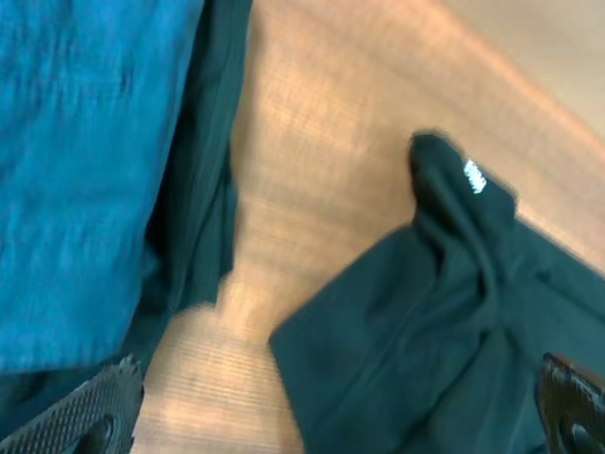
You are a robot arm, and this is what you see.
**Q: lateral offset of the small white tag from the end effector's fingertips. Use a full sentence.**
The left-right offset of the small white tag with respect to the end effector is 3.7 in right.

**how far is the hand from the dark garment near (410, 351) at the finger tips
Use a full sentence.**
The separation between the fingertips and the dark garment near (410, 351) measures 7.5 in.

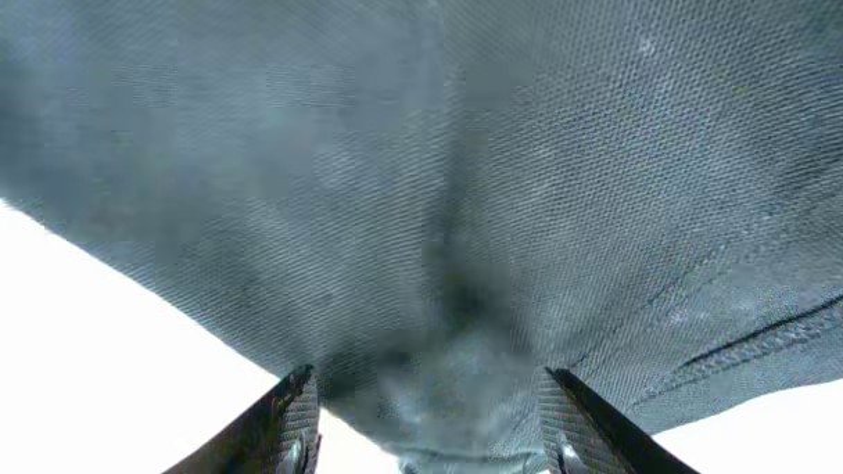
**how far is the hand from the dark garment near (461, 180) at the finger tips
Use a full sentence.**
The separation between the fingertips and the dark garment measures 1.7 in.

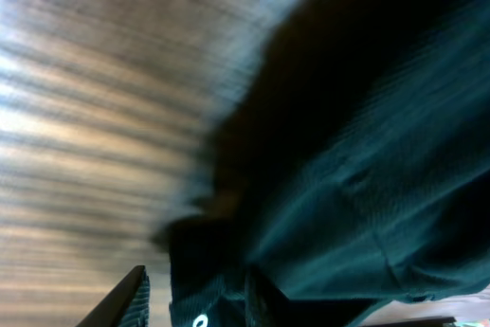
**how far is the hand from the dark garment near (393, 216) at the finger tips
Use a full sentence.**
The separation between the fingertips and the dark garment near (393, 216) measures 2.3 in.

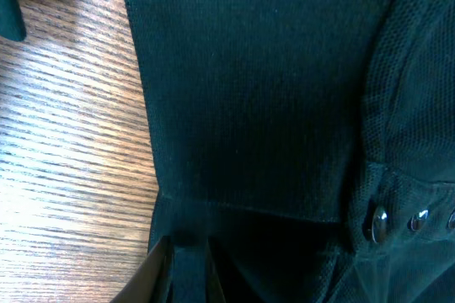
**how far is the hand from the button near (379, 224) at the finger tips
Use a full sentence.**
The separation between the fingertips and the button near (379, 224) measures 2.3 in.

